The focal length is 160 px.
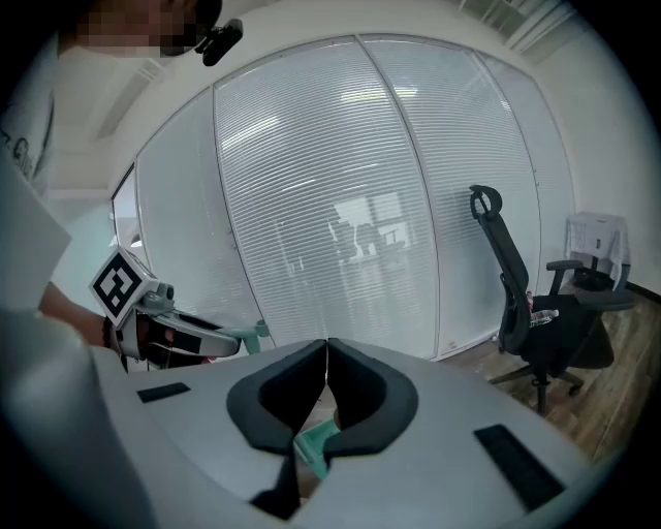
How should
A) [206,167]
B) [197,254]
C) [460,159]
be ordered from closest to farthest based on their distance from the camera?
1. [460,159]
2. [206,167]
3. [197,254]

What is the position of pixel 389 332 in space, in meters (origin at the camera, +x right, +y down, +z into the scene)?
(0.365, 0.430, 0.865)

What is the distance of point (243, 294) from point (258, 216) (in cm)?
49.1

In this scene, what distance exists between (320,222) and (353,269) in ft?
0.963

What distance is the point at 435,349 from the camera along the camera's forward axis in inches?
34.10

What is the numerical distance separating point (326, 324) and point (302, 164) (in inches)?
35.32

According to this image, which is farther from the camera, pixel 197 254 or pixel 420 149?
pixel 197 254

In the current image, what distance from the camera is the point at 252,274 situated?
0.861 m

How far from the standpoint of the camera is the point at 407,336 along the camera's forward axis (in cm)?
86.2

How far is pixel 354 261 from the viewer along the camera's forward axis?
0.798 metres

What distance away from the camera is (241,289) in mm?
886

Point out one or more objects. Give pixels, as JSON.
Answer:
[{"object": "teal dustpan", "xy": [313, 448]}]

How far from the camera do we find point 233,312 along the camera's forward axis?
929mm

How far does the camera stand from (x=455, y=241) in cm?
71.9

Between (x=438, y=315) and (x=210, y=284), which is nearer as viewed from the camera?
(x=438, y=315)

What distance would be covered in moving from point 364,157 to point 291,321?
3.279 ft

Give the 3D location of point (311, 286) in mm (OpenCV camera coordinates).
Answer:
(-101, 139, 845)

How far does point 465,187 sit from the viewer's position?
653mm
